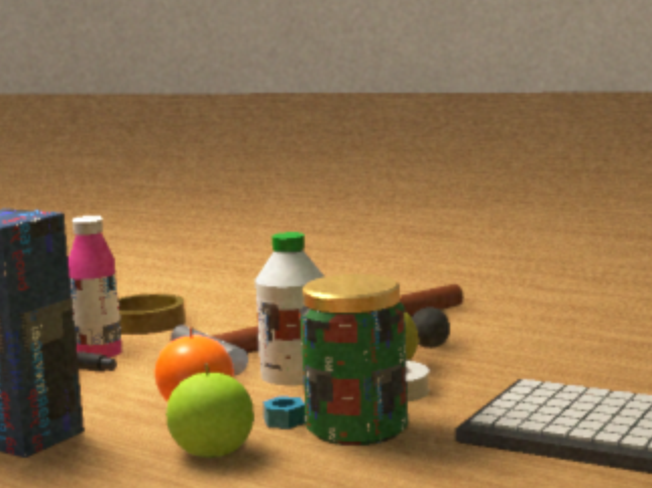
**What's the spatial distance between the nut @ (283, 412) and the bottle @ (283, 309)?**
128 millimeters

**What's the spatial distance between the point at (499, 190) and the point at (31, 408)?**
1317 millimeters

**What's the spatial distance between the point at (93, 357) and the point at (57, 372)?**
192 millimeters

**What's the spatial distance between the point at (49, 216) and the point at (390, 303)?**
276 millimeters

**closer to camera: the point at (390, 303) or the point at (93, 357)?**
the point at (390, 303)

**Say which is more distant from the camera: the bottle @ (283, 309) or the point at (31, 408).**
the bottle @ (283, 309)

